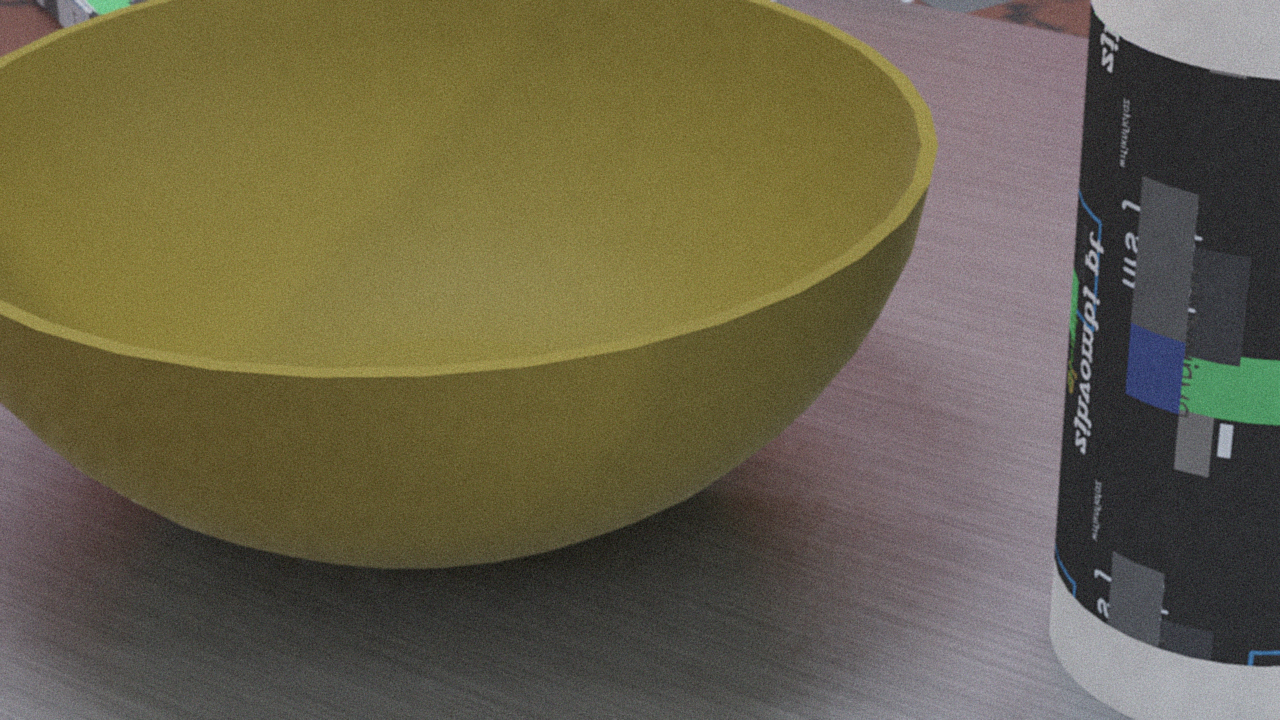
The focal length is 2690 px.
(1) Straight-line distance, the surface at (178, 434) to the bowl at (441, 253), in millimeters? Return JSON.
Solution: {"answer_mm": 151}
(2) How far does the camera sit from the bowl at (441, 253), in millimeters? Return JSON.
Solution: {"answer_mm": 564}
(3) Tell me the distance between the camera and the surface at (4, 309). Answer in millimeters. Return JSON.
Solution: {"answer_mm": 426}
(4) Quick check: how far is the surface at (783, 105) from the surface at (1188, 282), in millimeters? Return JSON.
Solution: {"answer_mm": 158}
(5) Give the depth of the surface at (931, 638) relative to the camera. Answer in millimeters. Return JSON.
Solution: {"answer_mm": 457}
